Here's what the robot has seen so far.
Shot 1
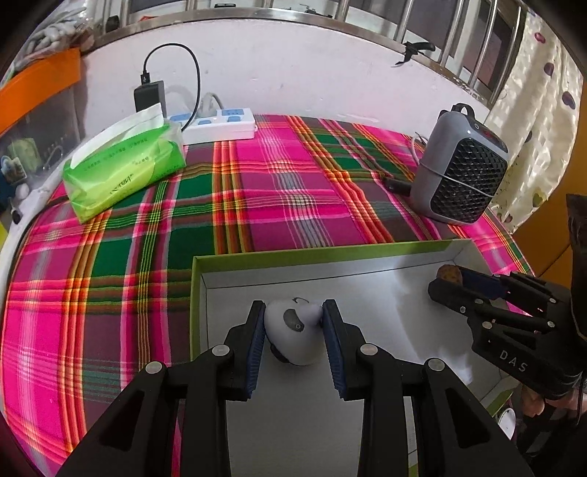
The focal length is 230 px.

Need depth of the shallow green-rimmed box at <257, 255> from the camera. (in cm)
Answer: About 12.7 cm.
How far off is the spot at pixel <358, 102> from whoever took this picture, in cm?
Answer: It's roughly 39.2 cm from the lens.
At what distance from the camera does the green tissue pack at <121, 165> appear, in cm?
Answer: Maybe 16.6 cm.
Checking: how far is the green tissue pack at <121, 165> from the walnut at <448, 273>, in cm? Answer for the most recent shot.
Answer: roughly 31.8 cm
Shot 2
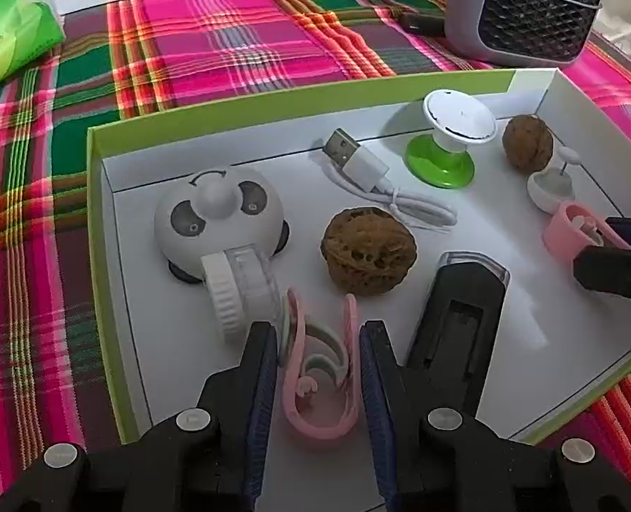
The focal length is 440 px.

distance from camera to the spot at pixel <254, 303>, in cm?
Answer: 12.0 cm.
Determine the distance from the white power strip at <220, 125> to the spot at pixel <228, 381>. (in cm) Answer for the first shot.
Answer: They're about 29.5 cm apart.
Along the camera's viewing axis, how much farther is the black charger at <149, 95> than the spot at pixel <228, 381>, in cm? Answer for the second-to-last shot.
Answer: Something like 13.6 cm.
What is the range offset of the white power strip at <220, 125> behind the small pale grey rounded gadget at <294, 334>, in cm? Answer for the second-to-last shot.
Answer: Just about 15.2 cm.
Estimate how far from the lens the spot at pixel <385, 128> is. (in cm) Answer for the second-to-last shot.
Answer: Roughly 44.8 cm from the viewpoint.
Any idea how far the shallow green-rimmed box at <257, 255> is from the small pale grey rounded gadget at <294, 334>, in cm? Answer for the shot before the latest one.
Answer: approx 4.8 cm
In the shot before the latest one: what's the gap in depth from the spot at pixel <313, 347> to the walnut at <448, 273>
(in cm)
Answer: Something like 4.8 cm.
